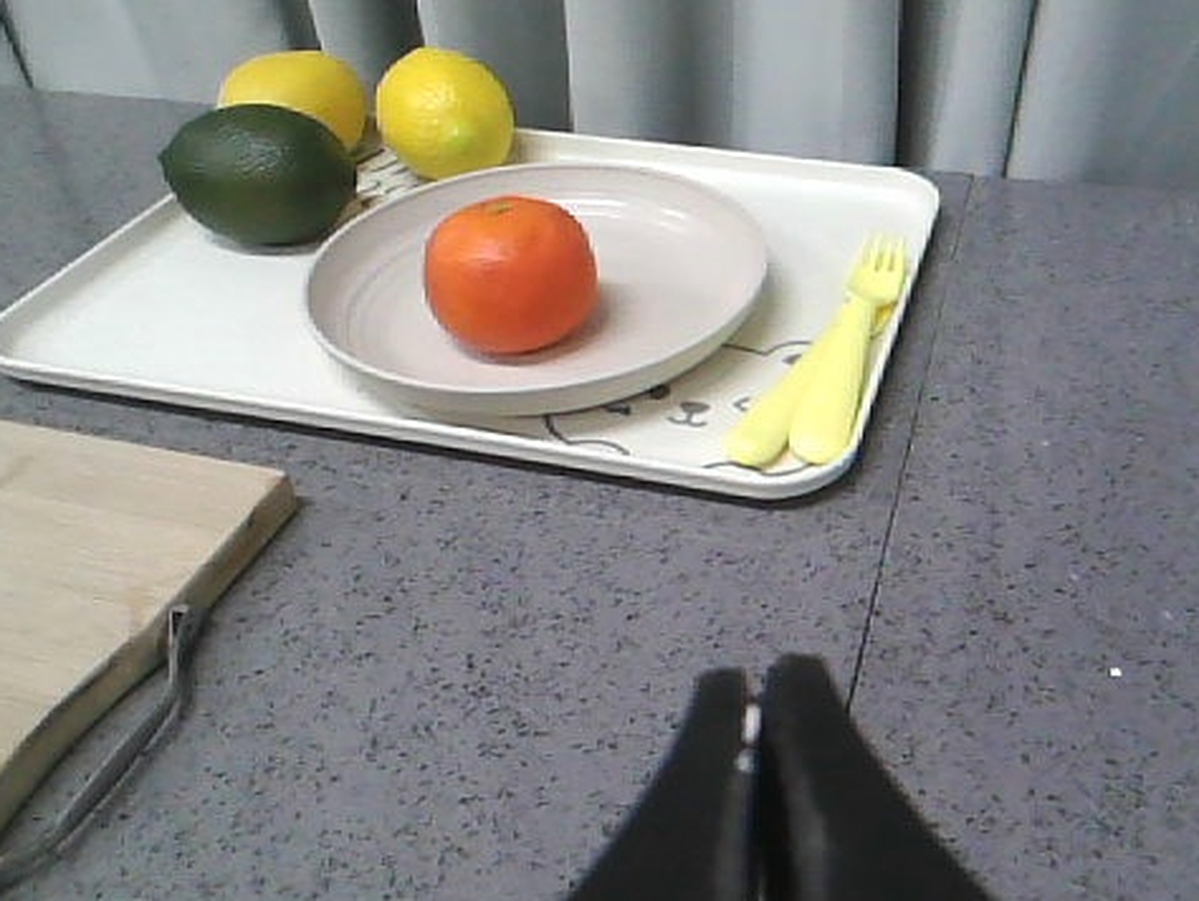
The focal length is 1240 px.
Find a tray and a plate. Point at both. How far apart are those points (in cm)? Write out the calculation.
Tray: pixel (163, 317), depth ≈ 56.0 cm
Plate: pixel (679, 249), depth ≈ 60.0 cm
Gap in the image plane ≈ 23.0 cm
Depth gap = 60.0 - 56.0 = 4.0 cm
Distance = √(gap in the image plane² + depth gap²) = √(23.0² + 4.0²) = 23.3 cm
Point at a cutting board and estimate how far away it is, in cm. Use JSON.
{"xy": [84, 535], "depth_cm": 42.1}
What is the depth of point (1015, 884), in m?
0.326
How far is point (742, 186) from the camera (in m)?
0.659
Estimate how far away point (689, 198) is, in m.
0.604
